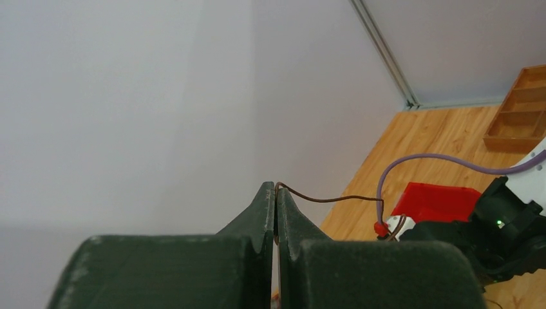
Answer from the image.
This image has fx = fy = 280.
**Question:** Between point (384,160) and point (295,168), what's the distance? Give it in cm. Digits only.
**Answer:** 30

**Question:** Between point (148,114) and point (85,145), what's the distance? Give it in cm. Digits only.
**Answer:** 13

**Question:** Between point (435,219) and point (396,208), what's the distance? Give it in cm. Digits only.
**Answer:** 10

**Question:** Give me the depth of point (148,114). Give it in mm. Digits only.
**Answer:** 606

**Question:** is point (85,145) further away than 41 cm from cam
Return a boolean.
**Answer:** true

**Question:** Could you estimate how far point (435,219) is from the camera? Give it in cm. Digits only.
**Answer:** 65

